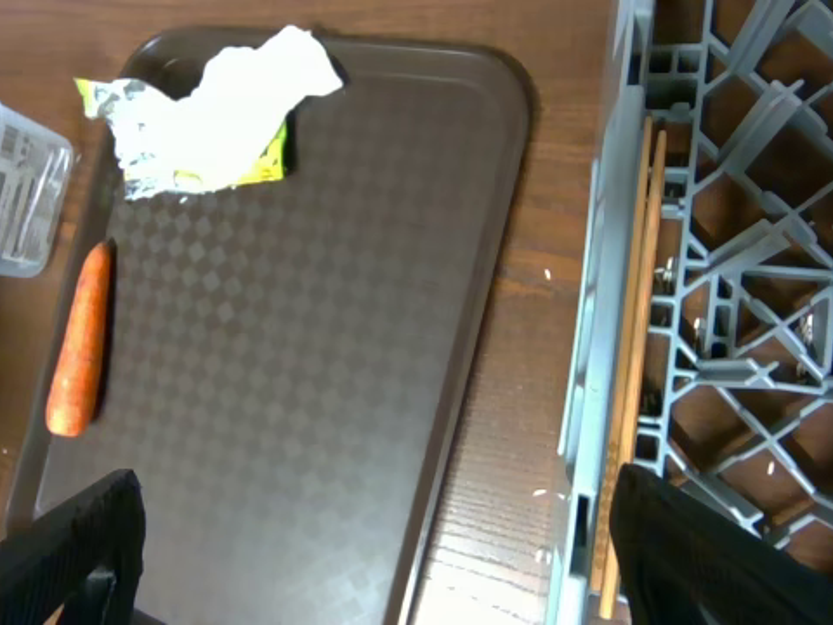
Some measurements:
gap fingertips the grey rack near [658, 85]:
29.3 centimeters
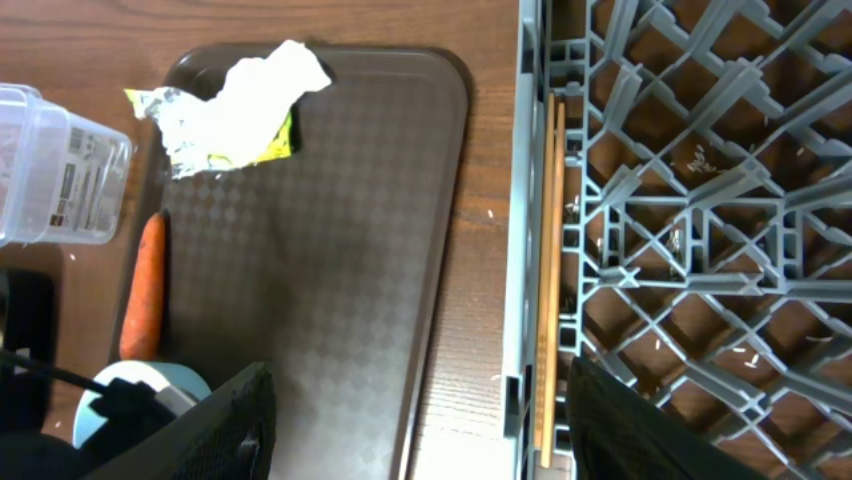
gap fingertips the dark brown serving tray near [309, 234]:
29.2 centimeters
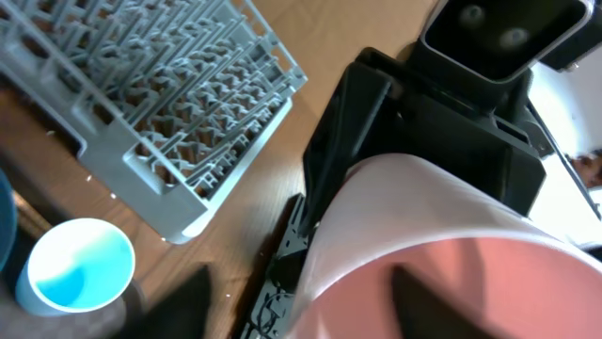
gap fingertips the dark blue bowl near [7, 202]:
30.6 centimeters
